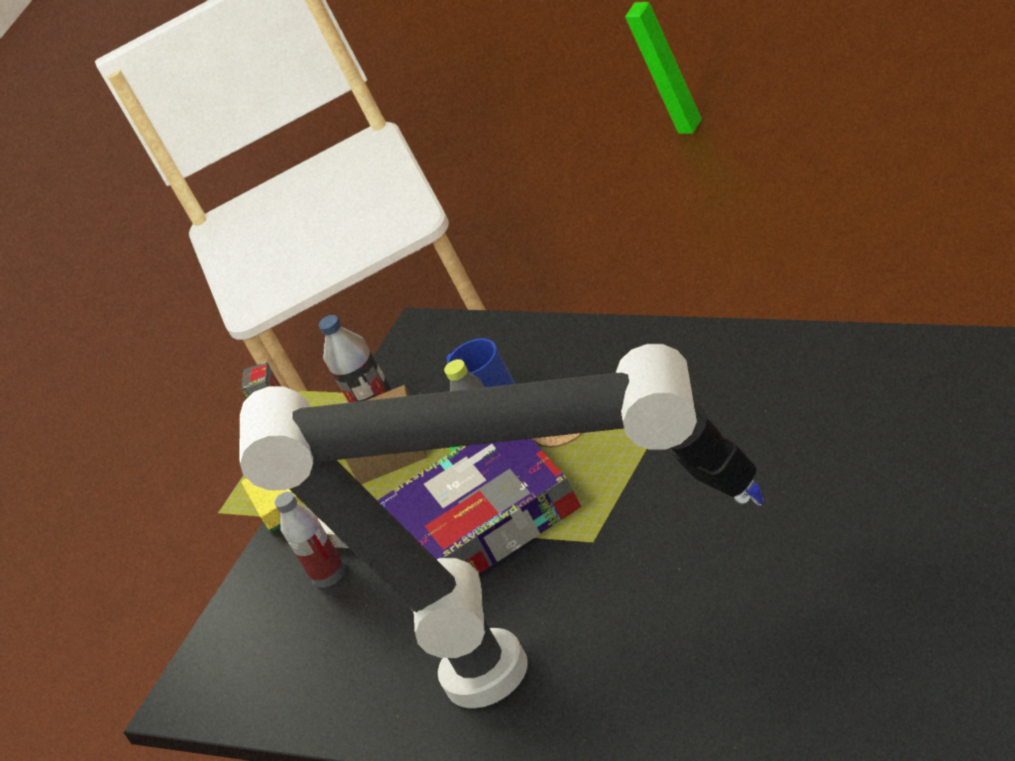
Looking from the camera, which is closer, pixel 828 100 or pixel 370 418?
pixel 370 418

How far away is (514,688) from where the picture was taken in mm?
4220

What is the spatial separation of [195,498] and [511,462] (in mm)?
1736

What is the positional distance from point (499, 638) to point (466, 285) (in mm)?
1551

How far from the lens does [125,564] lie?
19.830ft

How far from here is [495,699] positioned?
4212 mm

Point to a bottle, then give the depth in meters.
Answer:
(351, 363), 4.697 meters

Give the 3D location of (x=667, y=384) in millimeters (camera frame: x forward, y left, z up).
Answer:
(3873, -195, -5)

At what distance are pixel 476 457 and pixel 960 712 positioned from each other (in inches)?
36.64

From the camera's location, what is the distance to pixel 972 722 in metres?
3.860

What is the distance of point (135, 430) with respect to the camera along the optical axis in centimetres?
636.1

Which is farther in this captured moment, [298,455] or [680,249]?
[680,249]

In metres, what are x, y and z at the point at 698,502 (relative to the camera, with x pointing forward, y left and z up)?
(4.360, -0.262, -0.168)

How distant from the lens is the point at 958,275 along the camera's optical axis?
224.71 inches

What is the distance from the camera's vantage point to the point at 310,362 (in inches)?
247.96

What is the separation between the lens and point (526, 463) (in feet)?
14.677

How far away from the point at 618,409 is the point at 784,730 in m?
0.460

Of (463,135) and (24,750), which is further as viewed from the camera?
(463,135)
